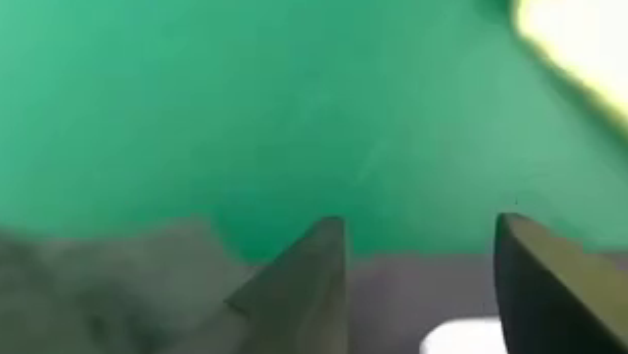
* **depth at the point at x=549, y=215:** 20 cm
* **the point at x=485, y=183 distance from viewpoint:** 20 cm
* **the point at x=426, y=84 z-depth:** 20 cm
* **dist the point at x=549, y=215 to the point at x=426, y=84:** 5 cm
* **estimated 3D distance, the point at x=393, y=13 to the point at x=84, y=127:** 10 cm
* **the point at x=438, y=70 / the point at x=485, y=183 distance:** 4 cm
